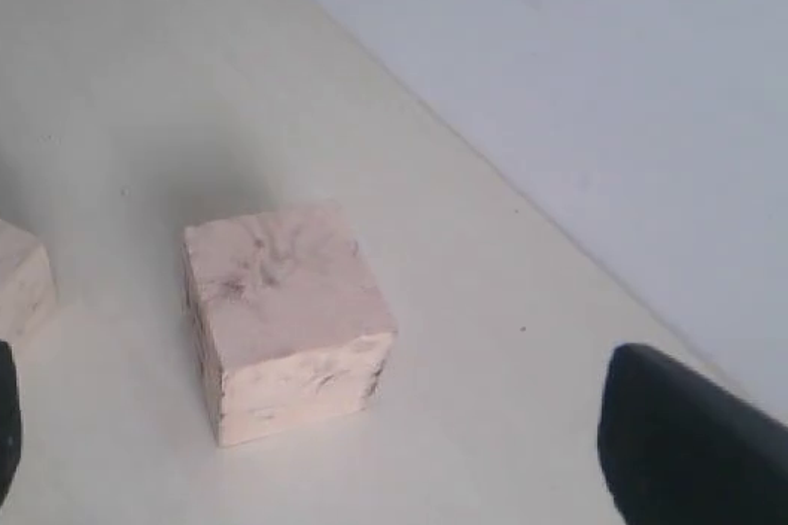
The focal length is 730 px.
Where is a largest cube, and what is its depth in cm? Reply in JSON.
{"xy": [283, 296], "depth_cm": 31.9}
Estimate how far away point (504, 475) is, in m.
0.361
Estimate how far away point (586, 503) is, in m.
0.358
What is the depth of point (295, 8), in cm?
59.8
